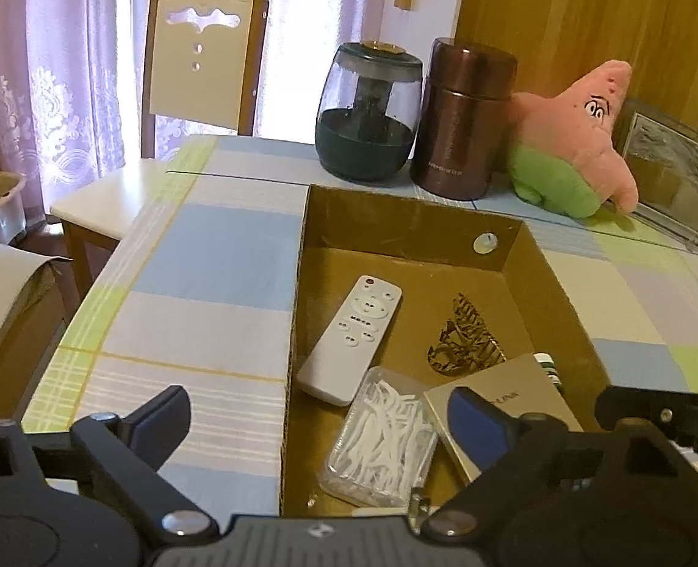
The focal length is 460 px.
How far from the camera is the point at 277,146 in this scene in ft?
1.973

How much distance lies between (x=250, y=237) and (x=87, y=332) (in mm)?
182

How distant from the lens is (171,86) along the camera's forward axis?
112.6cm

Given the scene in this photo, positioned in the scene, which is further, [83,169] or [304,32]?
[83,169]

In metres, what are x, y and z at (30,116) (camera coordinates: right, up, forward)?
(-1.155, 0.615, 1.287)

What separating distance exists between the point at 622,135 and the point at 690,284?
0.252 m

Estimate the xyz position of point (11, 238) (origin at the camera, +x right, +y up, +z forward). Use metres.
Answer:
(-1.266, 0.170, 1.370)

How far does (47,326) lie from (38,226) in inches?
39.80

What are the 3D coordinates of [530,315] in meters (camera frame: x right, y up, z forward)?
(0.162, -0.029, 0.383)

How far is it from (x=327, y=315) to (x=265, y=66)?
1216mm

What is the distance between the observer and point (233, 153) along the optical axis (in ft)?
1.864

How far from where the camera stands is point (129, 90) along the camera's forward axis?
1.274 m

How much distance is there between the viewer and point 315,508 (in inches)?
9.14

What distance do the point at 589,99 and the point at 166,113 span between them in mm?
1106

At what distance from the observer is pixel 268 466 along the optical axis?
0.250m

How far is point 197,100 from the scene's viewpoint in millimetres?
1123

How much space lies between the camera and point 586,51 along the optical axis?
537 millimetres

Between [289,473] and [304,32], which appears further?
[304,32]

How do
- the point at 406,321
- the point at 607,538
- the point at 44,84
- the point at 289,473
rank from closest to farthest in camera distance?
the point at 607,538 < the point at 289,473 < the point at 406,321 < the point at 44,84

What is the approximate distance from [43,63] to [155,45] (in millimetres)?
521

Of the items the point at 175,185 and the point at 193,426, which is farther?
the point at 175,185

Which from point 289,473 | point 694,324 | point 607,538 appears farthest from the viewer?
point 694,324

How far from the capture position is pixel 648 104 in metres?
0.582
